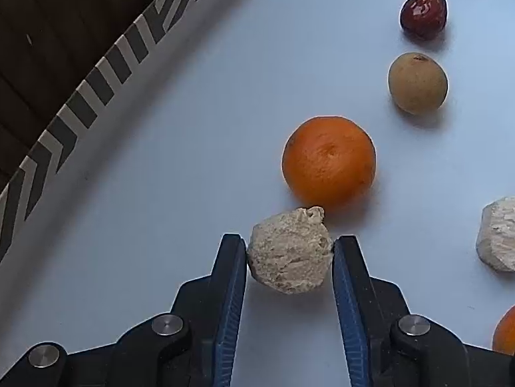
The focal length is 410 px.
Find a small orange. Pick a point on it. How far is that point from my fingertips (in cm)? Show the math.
Where the fingertips would meet: pixel (285, 259), depth ≈ 13.1 cm
Small orange: pixel (331, 160), depth ≈ 13.1 cm
Ahead = object depth - fingertip depth = 13.1 - 13.1 = 0.0 cm
Right of the fingertips ≈ 1.4 cm
Down from the fingertips ≈ -3.2 cm
Total distance = √(ahead² + right² + down²) = √(0.0² + 1.4² + (-3.2)²) = 3.5 cm
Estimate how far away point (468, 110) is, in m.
0.17
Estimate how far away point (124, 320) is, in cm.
13.2
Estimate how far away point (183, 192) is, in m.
0.15
